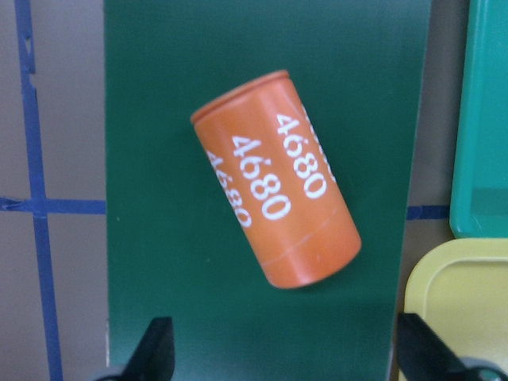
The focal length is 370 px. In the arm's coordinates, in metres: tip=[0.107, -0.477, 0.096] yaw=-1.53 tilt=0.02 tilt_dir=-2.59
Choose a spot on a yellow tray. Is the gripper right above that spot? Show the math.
Yellow tray: at (457, 286)
Going straight down, the gripper lands at: (277, 292)
Gap right in the image ≈ 0.133 m
Gap up in the image ≈ -0.027 m
Image right, in the arm's axes = (cos(yaw), sin(yaw)) = (cos(-1.53), sin(-1.53)) = (0.041, -0.999)
Image up, in the arm's axes = (-sin(yaw), cos(yaw)) = (0.999, 0.041)
Move = gap right * image right + gap up * image up = 0.133 * (0.041, -0.999) + (-0.027) * (0.999, 0.041) = (-0.022, -0.134) m
Target = tip + move = (0.107, -0.477) + (-0.022, -0.134) = (0.085, -0.611) m
Distance to move = sqrt((-0.022)^2 + (-0.134)^2) = 0.136 m
Lined up (within 0.02 m)? 0.136 >= 0.02, so no
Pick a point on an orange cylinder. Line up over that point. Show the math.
Orange cylinder: at (255, 131)
Going straight down, the gripper lands at: (277, 292)
Gap right in the image ≈ -0.010 m
Gap up in the image ≈ 0.082 m
Image right, in the arm's axes = (cos(yaw), sin(yaw)) = (cos(-1.53), sin(-1.53)) = (0.041, -0.999)
Image up, in the arm's axes = (-sin(yaw), cos(yaw)) = (0.999, 0.041)
Move = gap right * image right + gap up * image up = -0.010 * (0.041, -0.999) + 0.082 * (0.999, 0.041) = (0.082, 0.013) m
Target = tip + move = (0.107, -0.477) + (0.082, 0.013) = (0.189, -0.464) m
Distance to move = sqrt(0.082^2 + 0.013^2) = 0.083 m
Lined up to begin with (within 0.02 m)? 0.083 >= 0.02, so no
